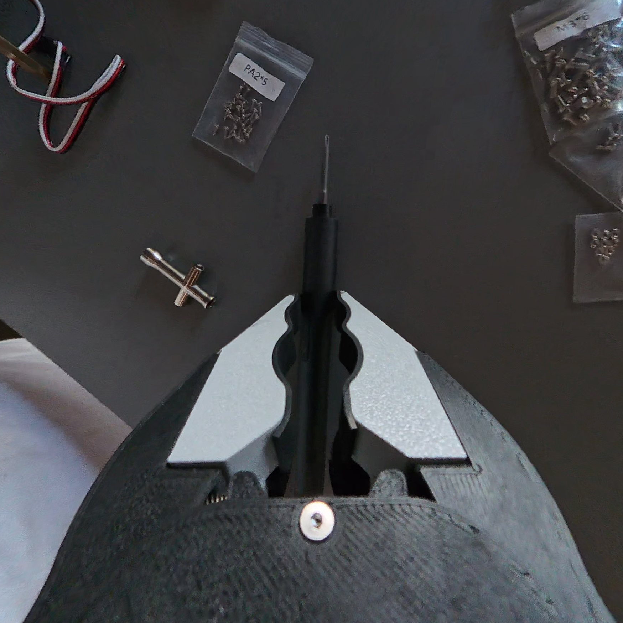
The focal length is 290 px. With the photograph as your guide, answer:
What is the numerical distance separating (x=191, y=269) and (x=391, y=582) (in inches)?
6.03

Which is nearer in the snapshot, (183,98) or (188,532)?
(188,532)

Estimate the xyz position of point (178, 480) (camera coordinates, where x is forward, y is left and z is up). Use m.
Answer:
(0.060, 0.028, -0.036)

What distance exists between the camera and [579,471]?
0.140 meters

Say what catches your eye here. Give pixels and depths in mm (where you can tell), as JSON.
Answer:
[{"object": "red-white wire", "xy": [54, 102]}, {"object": "labelled screw bag", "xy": [254, 94], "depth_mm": 153}, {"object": "black screwdriver", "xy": [320, 246], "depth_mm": 140}, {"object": "cross-shaped metal wrench", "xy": [180, 279], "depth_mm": 162}]

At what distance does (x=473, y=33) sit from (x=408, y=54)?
30mm

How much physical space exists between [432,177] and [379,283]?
0.058 metres

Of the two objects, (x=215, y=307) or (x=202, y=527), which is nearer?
(x=202, y=527)

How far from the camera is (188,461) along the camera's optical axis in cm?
6.4

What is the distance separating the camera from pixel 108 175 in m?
0.171

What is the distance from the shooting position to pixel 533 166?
0.134m

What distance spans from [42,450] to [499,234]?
13.04 inches

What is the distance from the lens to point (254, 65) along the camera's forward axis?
0.151m

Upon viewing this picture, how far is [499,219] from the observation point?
13.9 centimetres

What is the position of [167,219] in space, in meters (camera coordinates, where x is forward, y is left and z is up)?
(0.168, 0.081, 0.052)

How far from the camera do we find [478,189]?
139mm

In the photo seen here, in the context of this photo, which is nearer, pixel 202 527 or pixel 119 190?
pixel 202 527

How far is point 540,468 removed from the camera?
0.144 m
